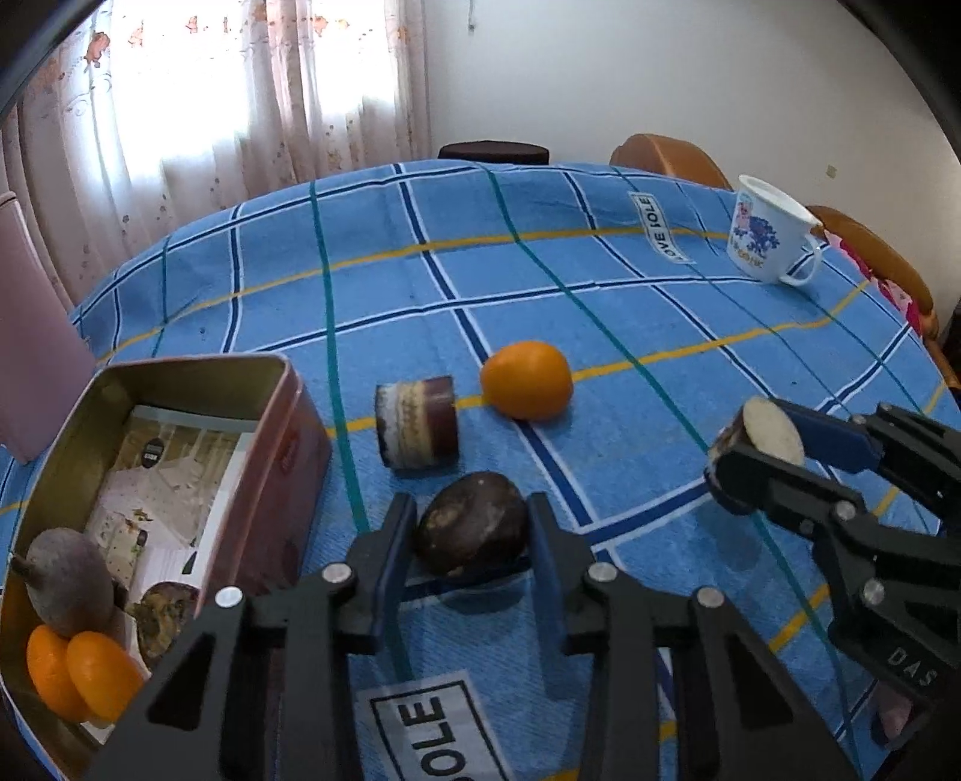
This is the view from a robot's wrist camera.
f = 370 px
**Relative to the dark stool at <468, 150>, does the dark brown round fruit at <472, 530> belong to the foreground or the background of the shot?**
the foreground

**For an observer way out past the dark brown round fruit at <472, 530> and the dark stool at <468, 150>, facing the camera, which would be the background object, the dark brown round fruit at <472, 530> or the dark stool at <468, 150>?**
the dark brown round fruit

